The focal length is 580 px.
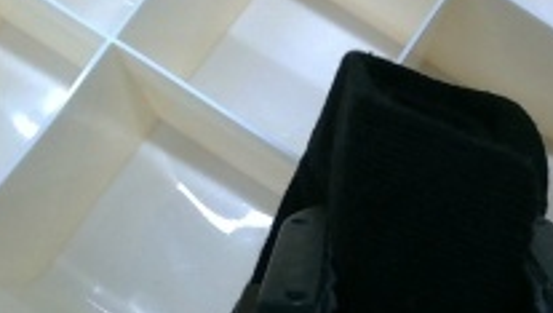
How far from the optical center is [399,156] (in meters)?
0.080

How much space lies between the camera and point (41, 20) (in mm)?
164

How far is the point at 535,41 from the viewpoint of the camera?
143mm

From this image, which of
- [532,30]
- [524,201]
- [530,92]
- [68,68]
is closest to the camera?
[524,201]

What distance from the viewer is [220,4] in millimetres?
176

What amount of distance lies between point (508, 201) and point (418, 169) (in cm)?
1.3

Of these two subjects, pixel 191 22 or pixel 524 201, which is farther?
pixel 191 22

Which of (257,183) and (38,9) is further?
(257,183)

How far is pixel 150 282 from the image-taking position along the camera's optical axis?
0.169 metres

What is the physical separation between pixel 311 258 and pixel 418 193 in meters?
0.018

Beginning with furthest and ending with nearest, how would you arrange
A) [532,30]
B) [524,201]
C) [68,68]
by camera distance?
[68,68] > [532,30] > [524,201]

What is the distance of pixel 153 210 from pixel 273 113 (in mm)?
46

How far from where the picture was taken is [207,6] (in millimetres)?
171

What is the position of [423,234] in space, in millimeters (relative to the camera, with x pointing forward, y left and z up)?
(78, -20, -11)

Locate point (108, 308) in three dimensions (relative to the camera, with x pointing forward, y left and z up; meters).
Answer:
(0.167, 0.046, -0.043)

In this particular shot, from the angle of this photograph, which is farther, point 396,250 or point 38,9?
point 38,9

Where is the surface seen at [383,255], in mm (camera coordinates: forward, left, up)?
(79, -15, -14)

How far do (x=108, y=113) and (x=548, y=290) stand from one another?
116mm

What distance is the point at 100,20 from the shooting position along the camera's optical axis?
0.193m

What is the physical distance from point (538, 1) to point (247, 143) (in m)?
0.117

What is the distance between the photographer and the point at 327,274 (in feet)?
0.267

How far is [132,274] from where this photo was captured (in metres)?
0.169
